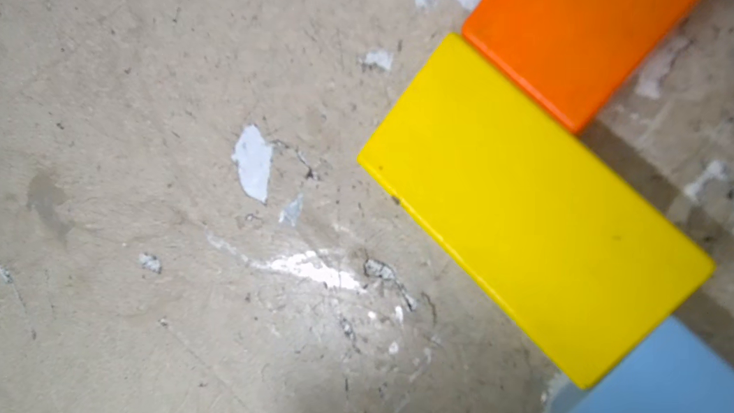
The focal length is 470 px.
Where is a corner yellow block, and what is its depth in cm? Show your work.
Pixel: (580, 260)
Edges: (397, 101), (652, 329)
Span in the image = √((652 − 397)² + (329 − 101)²) = 342 px
Physical span ≈ 6.0 cm
Depth = focal length × physical span / span in the image = 470 × 6.0 / 342 = 8.2 cm
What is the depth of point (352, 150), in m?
0.11
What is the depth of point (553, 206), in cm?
8.4
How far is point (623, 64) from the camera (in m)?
0.08
